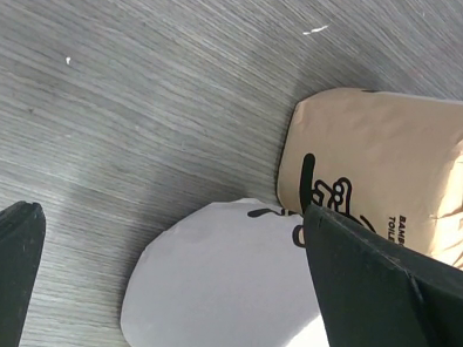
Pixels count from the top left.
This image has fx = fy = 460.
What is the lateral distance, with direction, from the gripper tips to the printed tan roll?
Roughly 12.2 centimetres right.
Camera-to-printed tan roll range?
20.6 centimetres.
